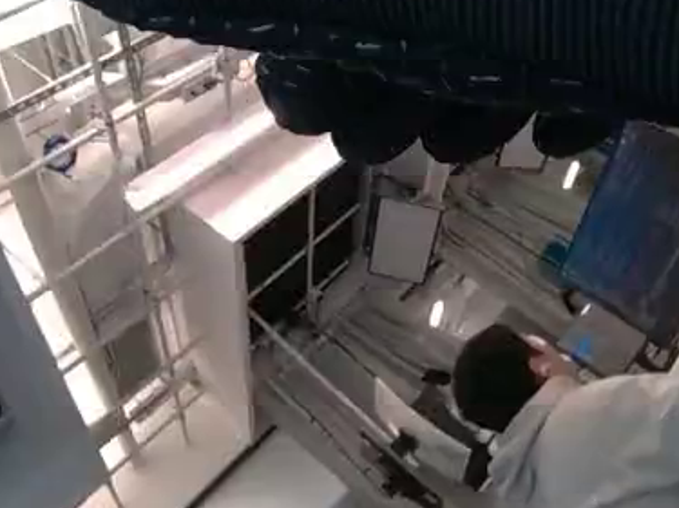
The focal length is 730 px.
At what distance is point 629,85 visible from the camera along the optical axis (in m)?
0.06

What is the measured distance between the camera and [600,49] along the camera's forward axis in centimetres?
6.0

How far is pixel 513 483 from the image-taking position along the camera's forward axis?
1.15 metres

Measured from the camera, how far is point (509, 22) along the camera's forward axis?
6.2 cm

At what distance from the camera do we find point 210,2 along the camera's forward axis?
75 millimetres

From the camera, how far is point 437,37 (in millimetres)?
66

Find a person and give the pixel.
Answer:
(631, 432)

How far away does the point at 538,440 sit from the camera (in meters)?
1.12
